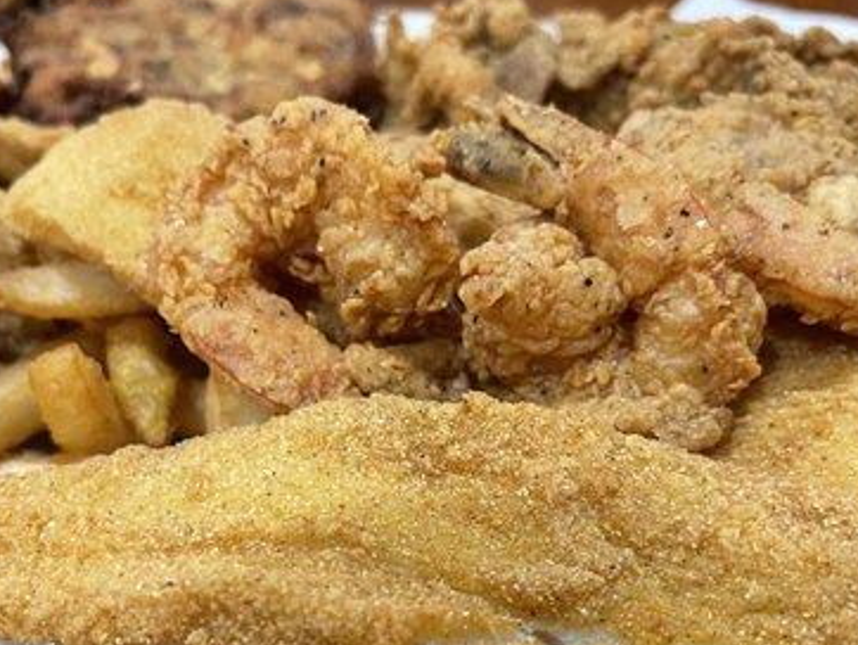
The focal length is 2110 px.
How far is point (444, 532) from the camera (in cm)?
35.0
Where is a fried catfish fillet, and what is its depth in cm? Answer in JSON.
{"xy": [114, 183], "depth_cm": 42.9}
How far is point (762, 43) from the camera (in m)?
0.47
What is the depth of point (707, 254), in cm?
38.5
